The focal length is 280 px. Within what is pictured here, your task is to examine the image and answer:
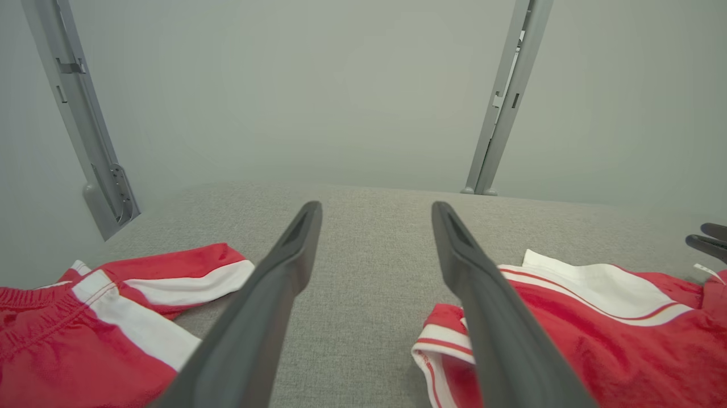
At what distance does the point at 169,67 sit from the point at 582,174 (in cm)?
108.9

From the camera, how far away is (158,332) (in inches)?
7.85

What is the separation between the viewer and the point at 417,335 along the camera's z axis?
23.0 centimetres

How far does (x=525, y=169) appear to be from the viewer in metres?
0.750

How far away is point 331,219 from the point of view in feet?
1.195

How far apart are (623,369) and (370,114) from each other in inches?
24.53

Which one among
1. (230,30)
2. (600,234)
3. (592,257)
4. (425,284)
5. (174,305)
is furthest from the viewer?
(230,30)

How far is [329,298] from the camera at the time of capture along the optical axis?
255mm

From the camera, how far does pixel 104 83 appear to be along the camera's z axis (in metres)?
0.637

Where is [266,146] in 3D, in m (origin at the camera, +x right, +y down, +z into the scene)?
(-0.252, -0.152, 0.721)

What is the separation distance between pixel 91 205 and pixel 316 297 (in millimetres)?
714

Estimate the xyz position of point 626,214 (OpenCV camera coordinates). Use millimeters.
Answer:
(446, 19, 457)

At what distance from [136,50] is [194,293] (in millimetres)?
680

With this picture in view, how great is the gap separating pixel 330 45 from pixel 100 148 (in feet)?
2.220

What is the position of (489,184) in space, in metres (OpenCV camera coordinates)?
(0.354, -0.056, 0.776)

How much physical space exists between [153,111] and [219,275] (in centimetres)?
65.8

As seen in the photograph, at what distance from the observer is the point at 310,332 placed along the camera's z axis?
22.7 centimetres

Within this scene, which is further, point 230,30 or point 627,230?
point 230,30

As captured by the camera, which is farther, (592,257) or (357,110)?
(357,110)

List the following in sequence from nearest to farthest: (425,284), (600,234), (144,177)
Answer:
(425,284), (600,234), (144,177)

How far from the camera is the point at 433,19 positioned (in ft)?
1.886

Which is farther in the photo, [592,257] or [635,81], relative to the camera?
[635,81]

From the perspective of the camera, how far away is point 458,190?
0.785 meters
